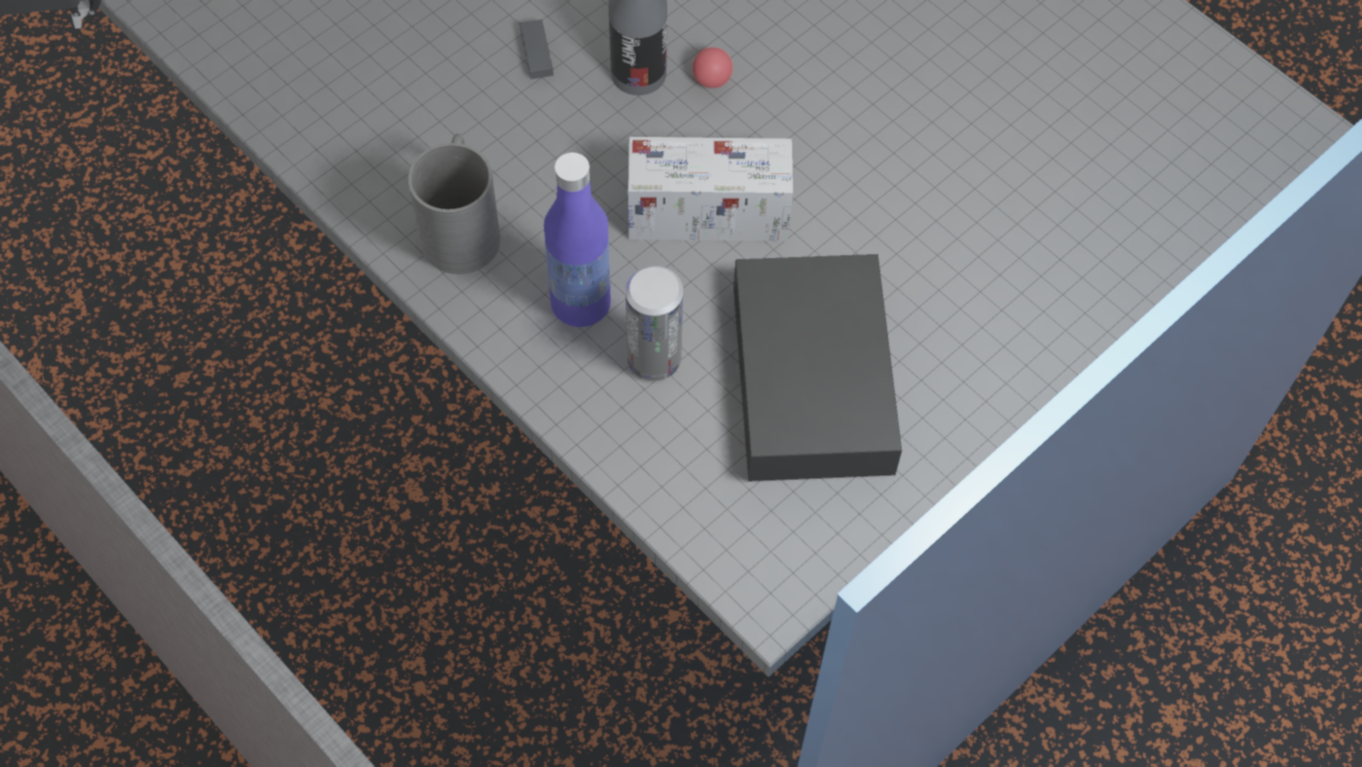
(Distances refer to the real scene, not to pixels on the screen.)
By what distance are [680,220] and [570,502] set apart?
0.799m

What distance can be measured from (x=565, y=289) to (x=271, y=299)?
1056mm

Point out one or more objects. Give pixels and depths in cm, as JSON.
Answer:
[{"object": "can", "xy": [654, 322], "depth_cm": 171.4}, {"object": "box", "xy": [709, 189], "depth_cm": 181.9}]

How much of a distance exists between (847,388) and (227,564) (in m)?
1.114

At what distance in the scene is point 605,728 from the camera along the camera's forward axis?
2.424 metres

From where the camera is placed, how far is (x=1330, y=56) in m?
2.963

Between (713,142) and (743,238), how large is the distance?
10.7cm

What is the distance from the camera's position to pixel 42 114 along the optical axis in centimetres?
287.6

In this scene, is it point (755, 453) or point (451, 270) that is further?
point (451, 270)

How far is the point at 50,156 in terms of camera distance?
2.839m

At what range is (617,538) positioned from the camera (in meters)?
2.551

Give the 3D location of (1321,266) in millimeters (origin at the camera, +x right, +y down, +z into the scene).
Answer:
(642, -117, 1875)

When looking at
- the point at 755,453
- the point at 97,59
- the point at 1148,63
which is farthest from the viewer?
the point at 97,59

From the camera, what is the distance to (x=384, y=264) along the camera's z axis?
1.878 m

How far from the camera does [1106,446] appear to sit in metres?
1.683

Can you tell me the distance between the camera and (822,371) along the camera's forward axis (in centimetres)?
176.5

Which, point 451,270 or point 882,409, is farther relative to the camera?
point 451,270

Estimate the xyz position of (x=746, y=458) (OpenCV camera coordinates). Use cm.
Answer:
(6.2, 7.2, 177.8)
